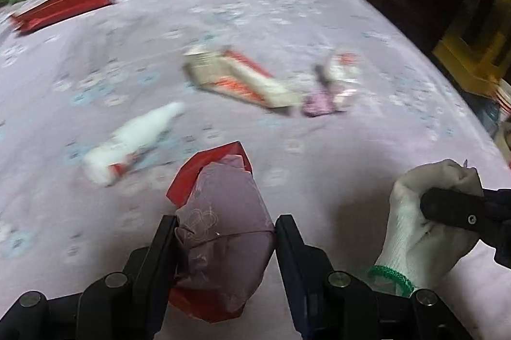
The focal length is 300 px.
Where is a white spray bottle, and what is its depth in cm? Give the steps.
Location: (133, 143)
Edge pixels: (121, 125), (145, 151)
Apparent size = sqrt((145 - 121)**2 + (151 - 125)**2) = 35 px
Actual size ~ 2.8 cm
Distance from the camera = focal length * actual size / apparent size = 300 * 2.8 / 35 = 24.0 cm
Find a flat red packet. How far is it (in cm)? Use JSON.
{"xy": [61, 8], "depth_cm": 38.1}
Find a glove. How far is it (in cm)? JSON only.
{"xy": [418, 225], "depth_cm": 13.4}
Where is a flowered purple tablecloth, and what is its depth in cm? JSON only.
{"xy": [36, 96], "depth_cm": 27.4}
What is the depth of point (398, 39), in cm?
49.1
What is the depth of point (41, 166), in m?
0.221
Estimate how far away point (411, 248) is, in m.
0.129
